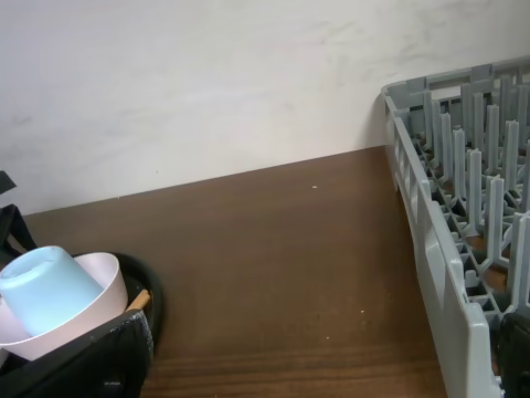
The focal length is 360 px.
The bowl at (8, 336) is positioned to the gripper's left.
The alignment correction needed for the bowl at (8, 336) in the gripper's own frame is 28 cm to the left and 18 cm down.
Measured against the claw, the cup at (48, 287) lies left.
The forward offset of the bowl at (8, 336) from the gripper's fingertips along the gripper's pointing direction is 17 cm.
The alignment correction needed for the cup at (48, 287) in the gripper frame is 25 cm to the left and 14 cm down.
